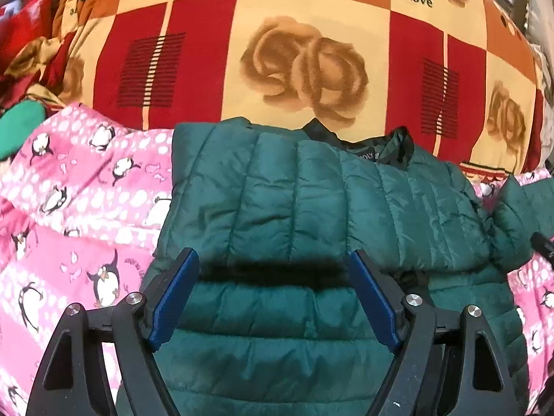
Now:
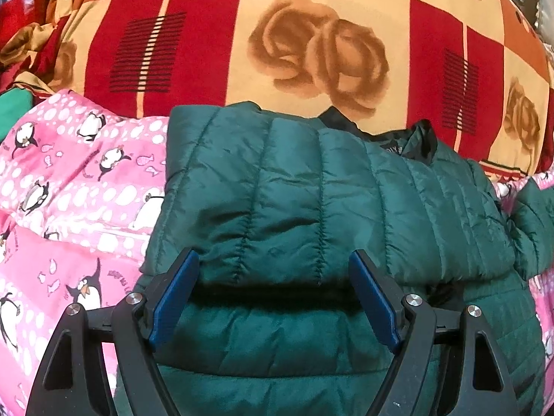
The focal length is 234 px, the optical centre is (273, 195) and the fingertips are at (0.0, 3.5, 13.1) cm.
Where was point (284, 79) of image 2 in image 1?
[272, 95]
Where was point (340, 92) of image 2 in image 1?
[322, 105]
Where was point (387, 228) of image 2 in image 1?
[350, 223]
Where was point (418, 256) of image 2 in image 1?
[377, 247]
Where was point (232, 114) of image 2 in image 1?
[225, 131]
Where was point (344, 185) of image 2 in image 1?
[315, 189]
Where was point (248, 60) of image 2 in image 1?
[240, 78]
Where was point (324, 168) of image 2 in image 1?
[299, 175]
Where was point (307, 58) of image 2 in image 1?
[293, 75]
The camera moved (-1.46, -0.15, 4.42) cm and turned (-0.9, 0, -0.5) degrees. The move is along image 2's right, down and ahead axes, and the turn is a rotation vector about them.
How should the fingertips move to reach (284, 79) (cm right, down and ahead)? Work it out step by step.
Same point in image 1: (272, 95)
Lens distortion: too large to triangulate
Depth by eye ≈ 28.2 cm
Right of the camera ≈ 1.4 cm
Down from the camera ≈ -15.3 cm
Offset = (right, down, depth) − fingertips = (1.4, -15.3, 28.2) − (0.0, 3.5, 13.1) = (1.4, -18.8, 15.1) cm
If I closed now, would that point be between the fingertips? no
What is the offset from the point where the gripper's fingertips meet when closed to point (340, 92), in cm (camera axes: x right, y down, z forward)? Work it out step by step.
Same point in image 1: (322, 105)
Lens distortion: too large to triangulate
Depth by eye ≈ 28.7 cm
Right of the camera ≈ 9.1 cm
Down from the camera ≈ -14.0 cm
Offset = (right, down, depth) − fingertips = (9.1, -14.0, 28.7) − (0.0, 3.5, 13.1) = (9.1, -17.5, 15.6) cm
If I closed now, would that point be between the fingertips? no
